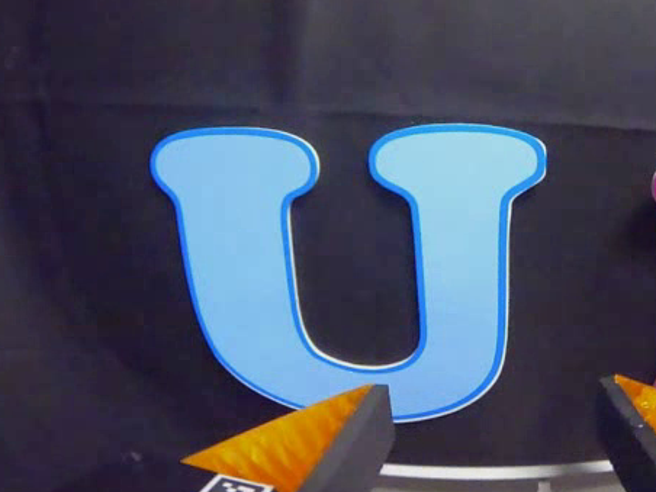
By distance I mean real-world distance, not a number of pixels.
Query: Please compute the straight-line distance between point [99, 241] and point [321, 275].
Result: 10.4 inches
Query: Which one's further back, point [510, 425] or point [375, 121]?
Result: point [510, 425]
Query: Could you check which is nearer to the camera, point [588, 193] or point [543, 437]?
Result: point [588, 193]
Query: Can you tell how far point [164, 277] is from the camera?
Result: 17.5 inches
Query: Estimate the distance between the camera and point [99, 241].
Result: 18.5 inches
